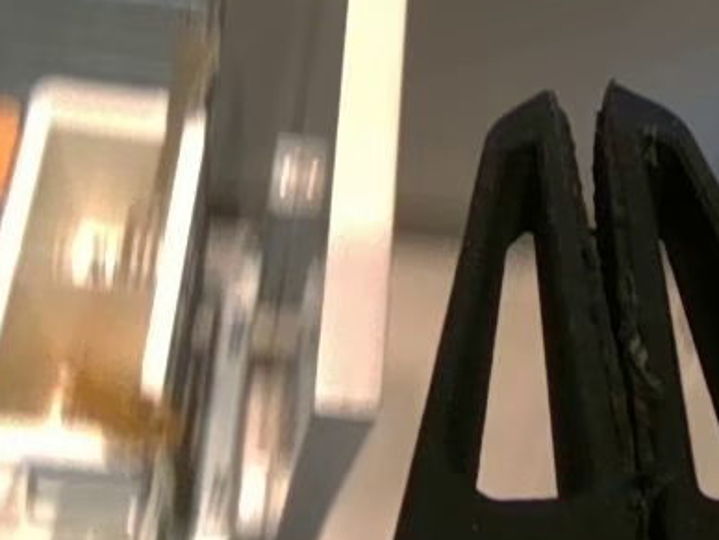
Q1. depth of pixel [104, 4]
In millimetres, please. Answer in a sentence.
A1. Measured from the camera, pixel [104, 4] is 793mm away.

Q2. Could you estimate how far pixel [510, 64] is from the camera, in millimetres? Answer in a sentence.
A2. The camera sees pixel [510, 64] at a depth of 836mm.

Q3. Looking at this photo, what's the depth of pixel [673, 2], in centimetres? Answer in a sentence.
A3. Pixel [673, 2] is at a depth of 76.2cm.

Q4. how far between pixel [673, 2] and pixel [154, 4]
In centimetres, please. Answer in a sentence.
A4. The real-world distance between pixel [673, 2] and pixel [154, 4] is approximately 33.6cm.

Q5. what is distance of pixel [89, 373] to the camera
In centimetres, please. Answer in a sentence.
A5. Pixel [89, 373] is at a depth of 57.4cm.

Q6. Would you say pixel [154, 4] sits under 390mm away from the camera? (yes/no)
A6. No

